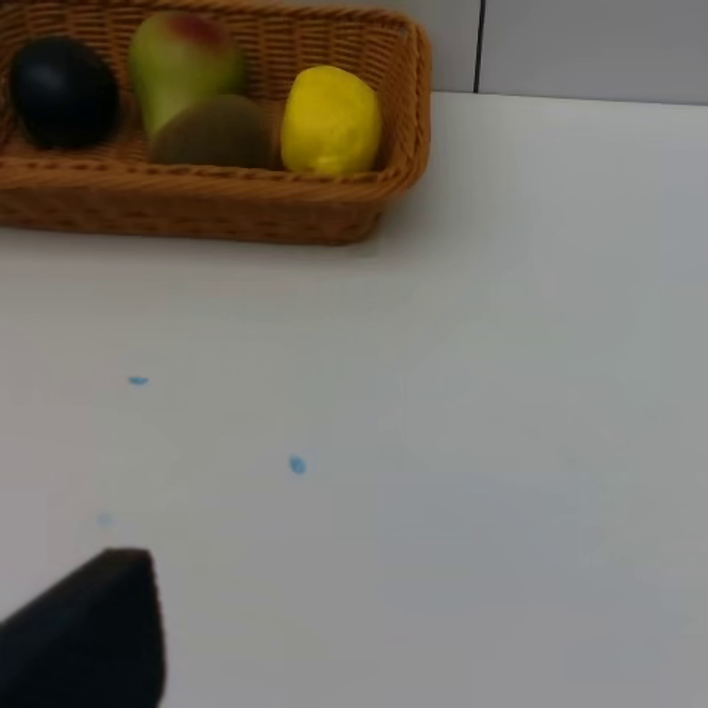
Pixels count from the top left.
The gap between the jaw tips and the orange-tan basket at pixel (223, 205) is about 425 mm.
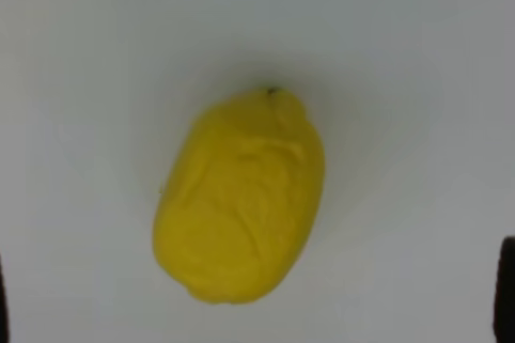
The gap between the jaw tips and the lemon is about 114 mm.
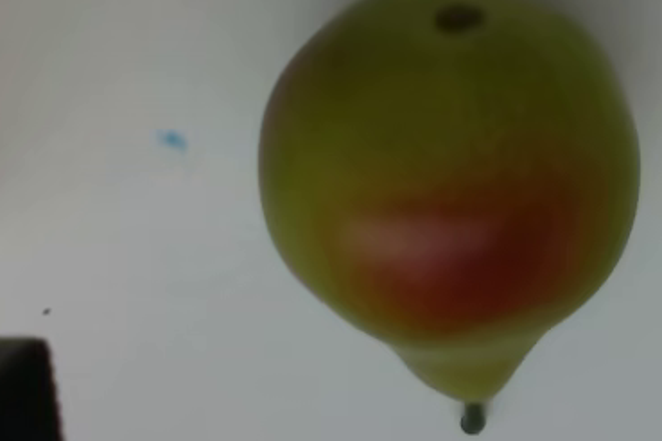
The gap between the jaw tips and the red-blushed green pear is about 52 mm.
